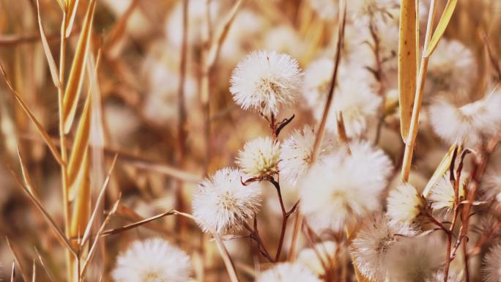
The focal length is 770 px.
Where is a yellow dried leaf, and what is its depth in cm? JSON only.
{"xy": [79, 146], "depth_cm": 23.0}
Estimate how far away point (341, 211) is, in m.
0.18
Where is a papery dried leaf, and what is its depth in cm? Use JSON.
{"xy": [440, 170], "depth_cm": 21.0}
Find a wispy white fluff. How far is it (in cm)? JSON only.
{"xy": [344, 187], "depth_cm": 18.4}
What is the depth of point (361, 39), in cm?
26.7
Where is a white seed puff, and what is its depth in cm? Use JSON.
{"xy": [266, 82], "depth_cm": 20.4}
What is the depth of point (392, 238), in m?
0.20
